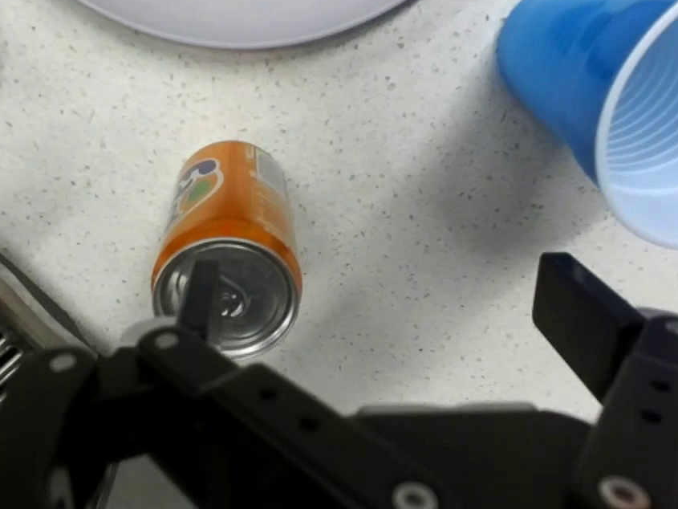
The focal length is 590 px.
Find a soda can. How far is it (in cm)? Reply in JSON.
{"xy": [229, 225], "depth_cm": 19.7}
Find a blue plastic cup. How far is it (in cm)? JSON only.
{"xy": [639, 52], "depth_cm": 16.0}
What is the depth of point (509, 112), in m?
0.29
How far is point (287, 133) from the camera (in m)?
0.29
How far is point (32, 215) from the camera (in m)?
0.31
